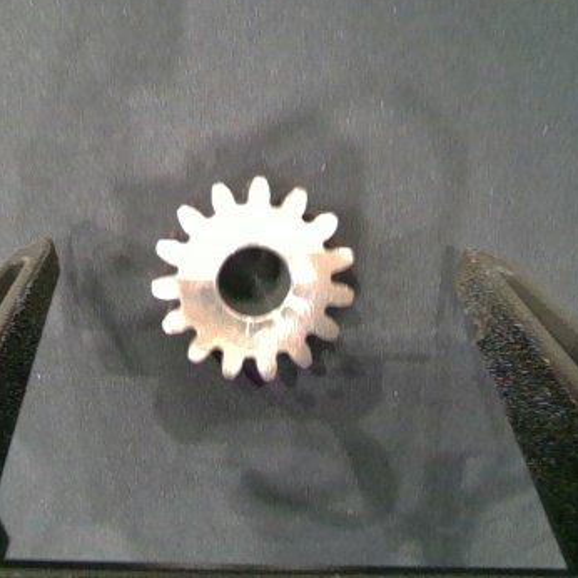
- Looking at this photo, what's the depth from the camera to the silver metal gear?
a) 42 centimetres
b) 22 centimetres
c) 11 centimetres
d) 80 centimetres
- c
